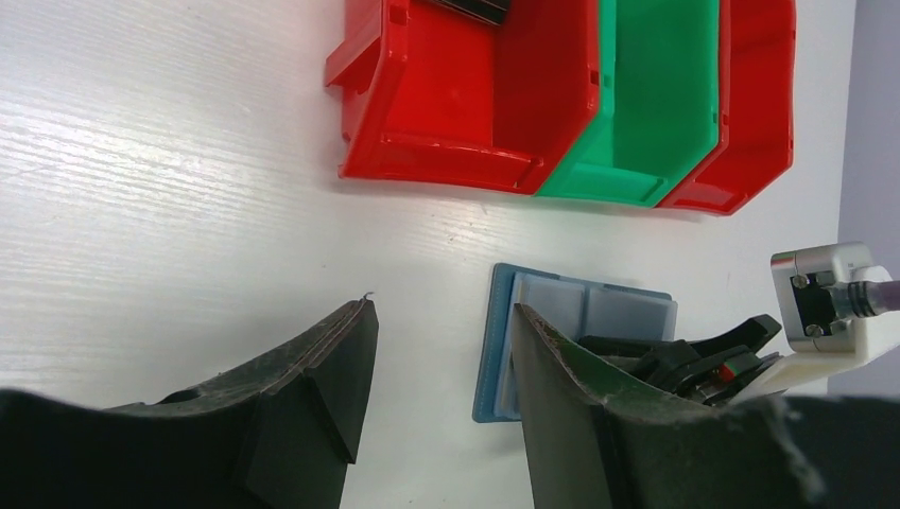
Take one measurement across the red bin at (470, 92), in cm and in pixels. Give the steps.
Actual span: about 12.9 cm
Opposite edges: (343, 97), (598, 97)
Span in pixels = 598 - 343 = 255 px
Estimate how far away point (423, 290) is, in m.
0.27
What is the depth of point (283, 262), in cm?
22.5
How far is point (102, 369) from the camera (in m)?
0.19
